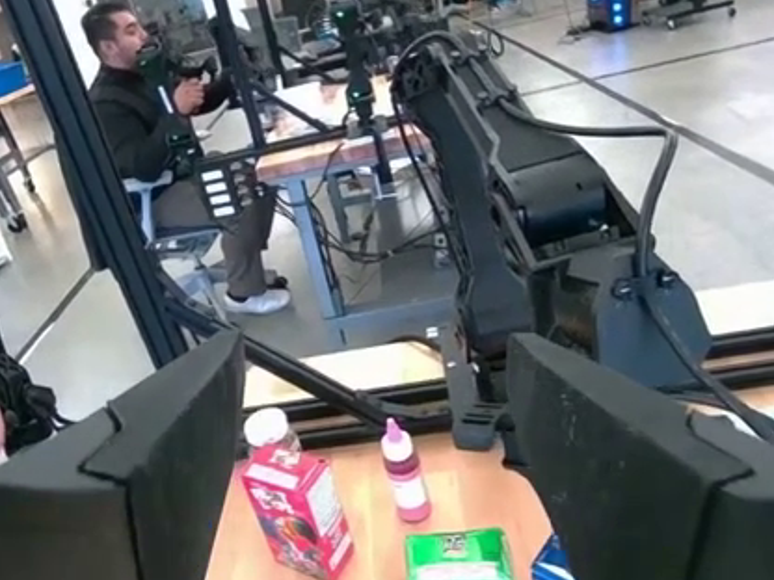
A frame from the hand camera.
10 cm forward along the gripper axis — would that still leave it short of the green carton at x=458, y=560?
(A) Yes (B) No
(A) Yes
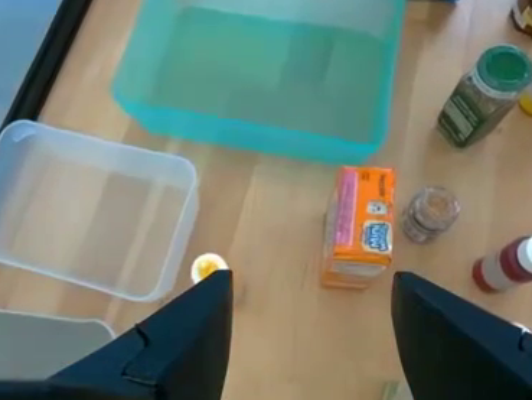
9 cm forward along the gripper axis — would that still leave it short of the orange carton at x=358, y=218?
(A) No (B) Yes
(B) Yes
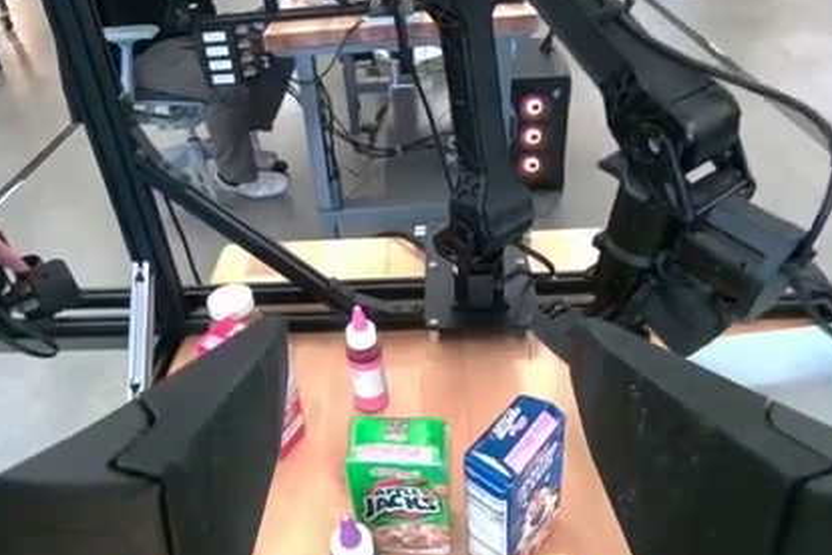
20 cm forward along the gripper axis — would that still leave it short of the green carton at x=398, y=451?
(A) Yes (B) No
(A) Yes
